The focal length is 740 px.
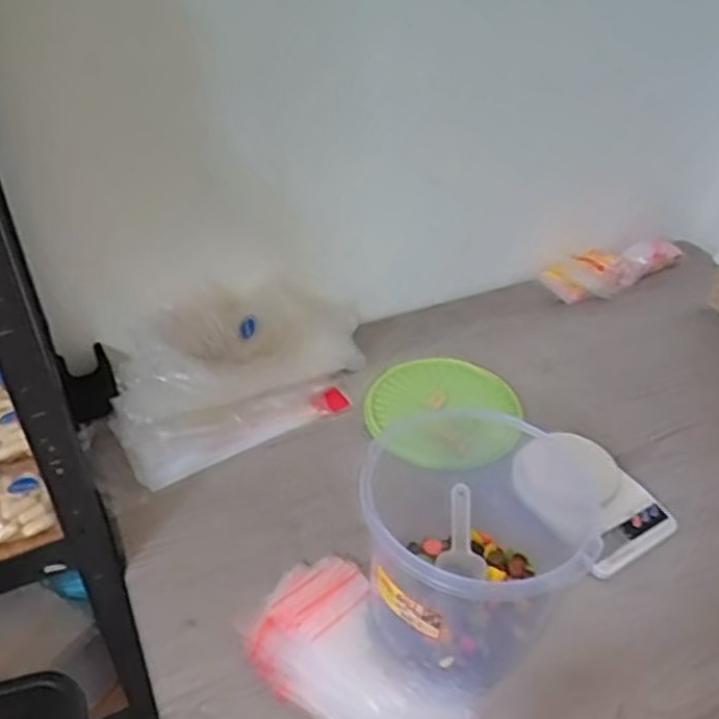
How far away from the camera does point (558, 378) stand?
3.735ft

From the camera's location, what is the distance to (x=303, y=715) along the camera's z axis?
2.293 feet

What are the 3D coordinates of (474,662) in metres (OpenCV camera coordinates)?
(0.110, 0.289, 0.711)

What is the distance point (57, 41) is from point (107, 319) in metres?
0.330

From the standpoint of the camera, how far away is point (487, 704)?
2.294ft

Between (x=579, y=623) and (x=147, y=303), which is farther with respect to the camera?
(x=147, y=303)

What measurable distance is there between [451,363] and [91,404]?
1.657 feet

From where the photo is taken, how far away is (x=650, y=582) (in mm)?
820

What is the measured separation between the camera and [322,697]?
69.5cm

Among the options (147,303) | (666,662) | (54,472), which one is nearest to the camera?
(54,472)

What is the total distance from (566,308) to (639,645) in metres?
0.619

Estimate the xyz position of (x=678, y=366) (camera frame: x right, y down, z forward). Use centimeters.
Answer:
(48.8, 1.1, 113.6)

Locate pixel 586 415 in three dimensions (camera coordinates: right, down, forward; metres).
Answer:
(0.320, 0.079, 1.047)

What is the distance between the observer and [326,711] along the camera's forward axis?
0.687 meters

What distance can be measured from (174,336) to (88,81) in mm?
313

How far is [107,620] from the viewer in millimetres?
820

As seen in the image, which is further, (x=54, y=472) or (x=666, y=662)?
(x=666, y=662)

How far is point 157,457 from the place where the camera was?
89.3 centimetres

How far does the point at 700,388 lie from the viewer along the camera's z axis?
1100mm

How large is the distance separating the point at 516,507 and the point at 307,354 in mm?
346

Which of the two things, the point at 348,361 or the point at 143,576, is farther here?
the point at 348,361

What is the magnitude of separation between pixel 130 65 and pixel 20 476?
46.2 centimetres

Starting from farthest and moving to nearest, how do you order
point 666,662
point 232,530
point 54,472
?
point 232,530 > point 666,662 > point 54,472
